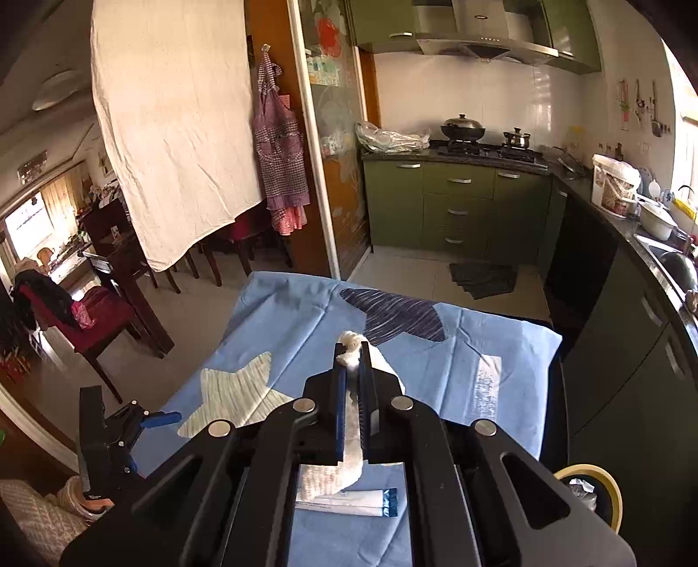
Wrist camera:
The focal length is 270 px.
<question>Tell me how far into the scene the spot at column 456, row 338 sits, measured from the camera. A rough figure will do.</question>
<answer>Its depth is about 45 cm.</answer>
<question>How much distance separates the camera from the spot at column 381, row 63? A rough figure will do.</question>
<answer>160 cm, roughly.</answer>
<question>In this image, which is closer: the spot at column 497, row 158 or the spot at column 191, row 294?</question>
<answer>The nearer one is the spot at column 497, row 158.</answer>
<question>How far are the spot at column 245, row 114 and the spot at column 497, row 158 from each other? A rough figure will do.</question>
<answer>Somewhere around 149 cm.</answer>
<question>I need to know if the spot at column 367, row 248 is closer than 100 cm to the camera.</question>
<answer>no</answer>
<question>What depth does the camera see the spot at column 245, row 114 at? A rough figure will do.</question>
<answer>Roughly 108 cm.</answer>
<question>In this picture, how far from the camera is the spot at column 225, row 280? A rough figure will do.</question>
<answer>Depth: 211 cm.</answer>
